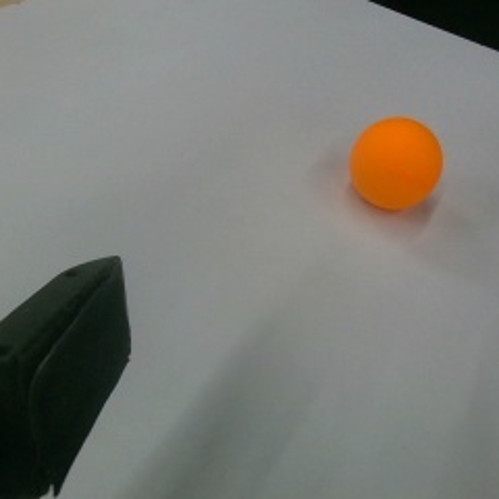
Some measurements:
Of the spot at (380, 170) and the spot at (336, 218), the spot at (380, 170) is higher.
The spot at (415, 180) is 0.024 meters above the table.
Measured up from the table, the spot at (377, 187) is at 0.017 meters.
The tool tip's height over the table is 0.053 meters.
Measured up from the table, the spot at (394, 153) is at 0.031 meters.
